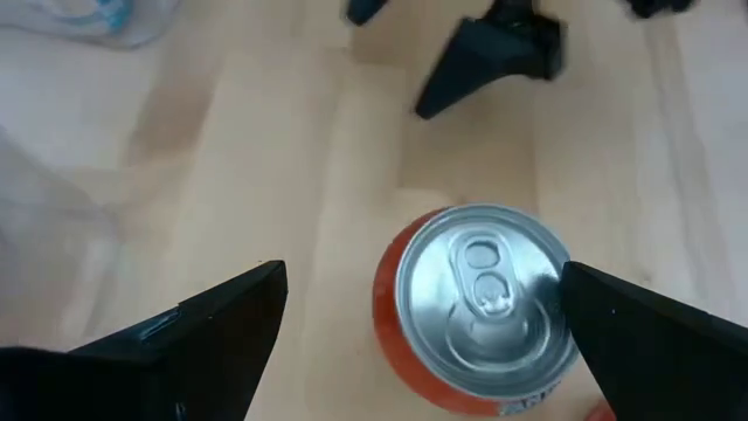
**What's the distance between the gripper's fingertips and the can @ (x=473, y=335) in centimeters? Round it. Return JSON.**
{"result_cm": 2}

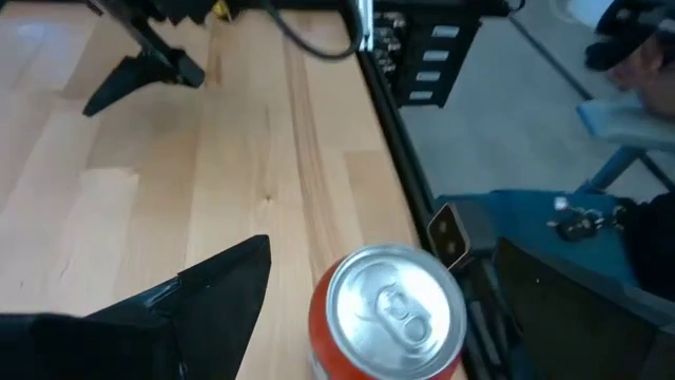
**What's the distance between the gripper's fingertips and the can in centimeters? Round it. Return JSON.**
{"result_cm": 3}

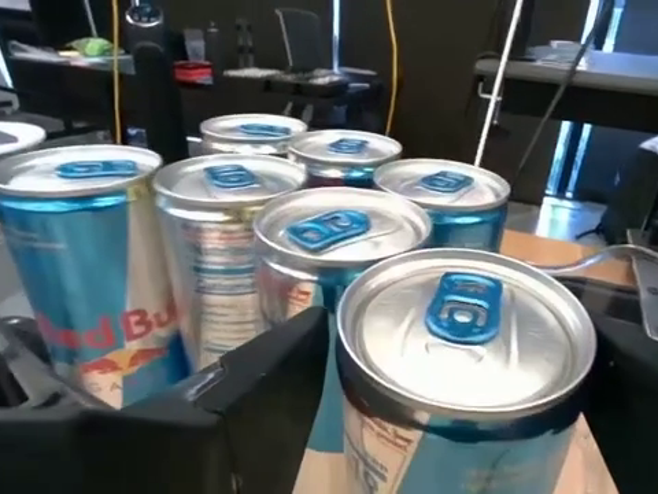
**What's the distance between the gripper's fingertips and the blue can @ (x=74, y=201) in centimeters? Round it. Return JSON.**
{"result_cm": 13}

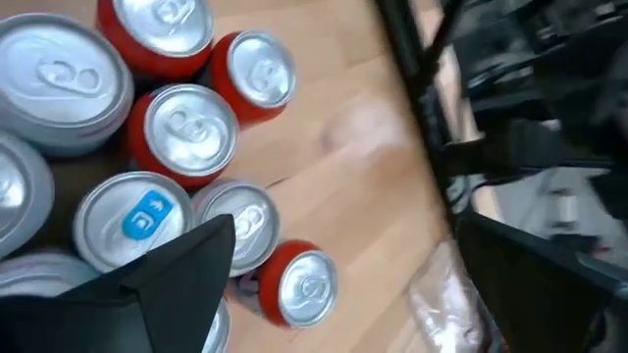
**What's the distance between the gripper's fingertips and the red can @ (x=182, y=122) in centimeters? Round it. Return JSON.**
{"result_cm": 12}

